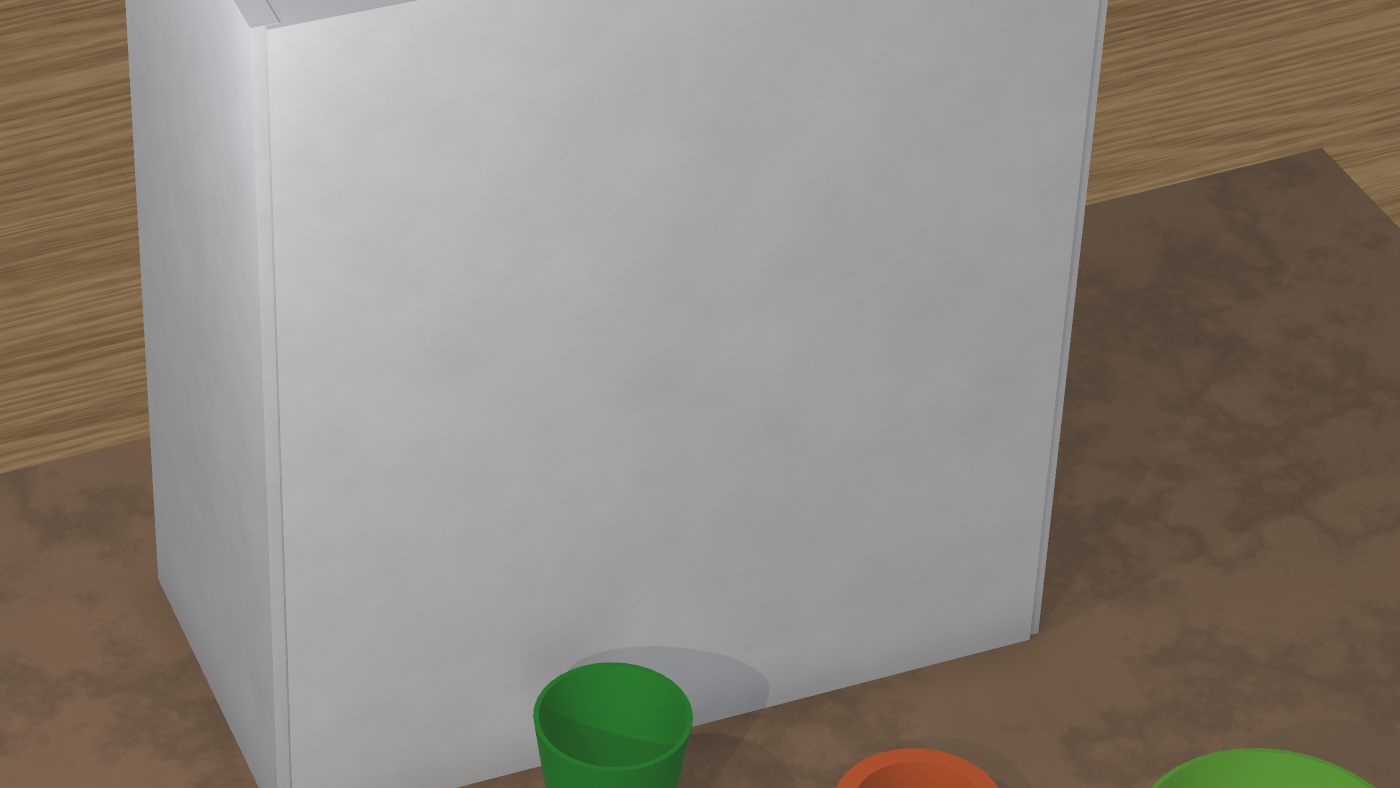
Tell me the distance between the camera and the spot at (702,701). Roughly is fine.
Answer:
~2.5m
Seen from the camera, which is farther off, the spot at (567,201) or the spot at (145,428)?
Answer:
The spot at (145,428)
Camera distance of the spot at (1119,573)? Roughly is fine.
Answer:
~2.7m
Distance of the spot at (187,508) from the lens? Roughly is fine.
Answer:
~2.5m
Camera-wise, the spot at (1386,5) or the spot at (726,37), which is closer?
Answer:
The spot at (726,37)
